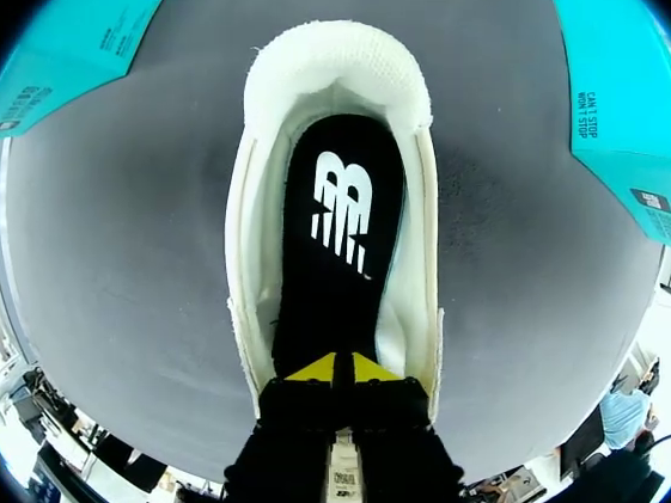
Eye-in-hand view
1. Depth-wise, which is further back, the surface at (212, 278) or the surface at (365, 182)?
the surface at (212, 278)
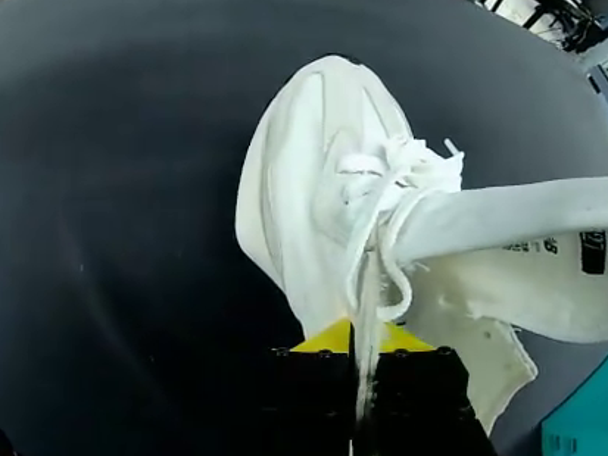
2. Depth-wise, which is further back, the surface at (108, 306) or the surface at (168, 155)?
the surface at (168, 155)
